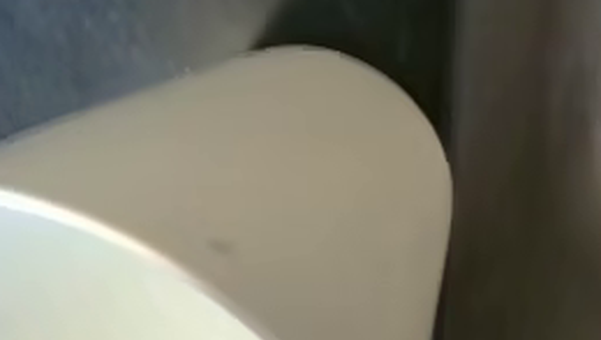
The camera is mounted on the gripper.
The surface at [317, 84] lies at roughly 5 in from the camera.
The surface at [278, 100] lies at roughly 5 in from the camera.
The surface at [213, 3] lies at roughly 6 in from the camera.
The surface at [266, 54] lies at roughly 6 in from the camera.
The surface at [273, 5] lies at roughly 6 in from the camera.
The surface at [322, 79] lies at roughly 5 in from the camera.
